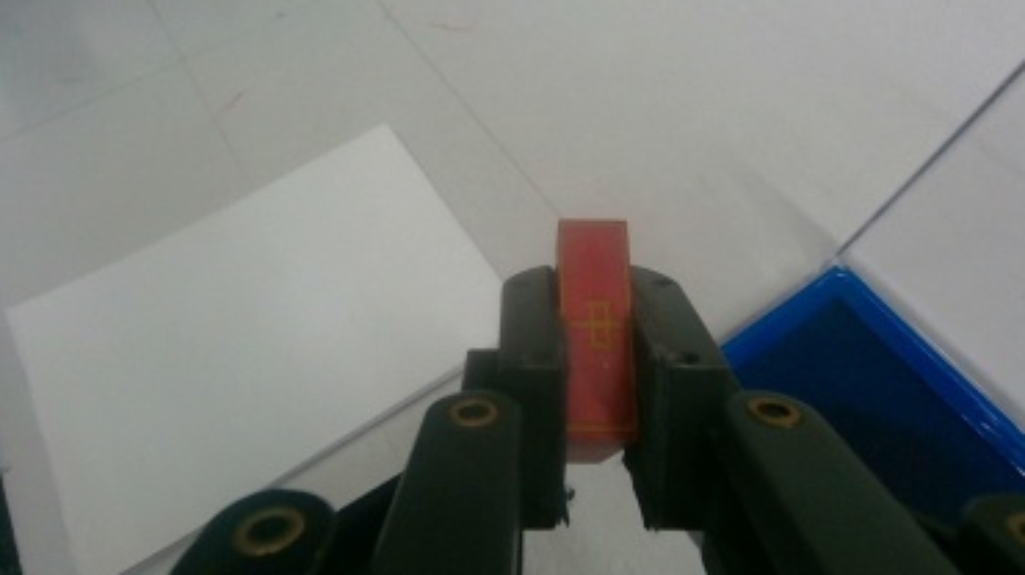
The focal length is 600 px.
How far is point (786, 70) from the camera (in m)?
0.252
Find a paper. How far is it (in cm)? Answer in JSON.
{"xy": [222, 352], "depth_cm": 20.1}
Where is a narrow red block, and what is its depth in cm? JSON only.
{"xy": [592, 239], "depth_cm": 9.7}
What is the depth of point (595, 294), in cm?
9.3
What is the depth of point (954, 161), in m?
0.226
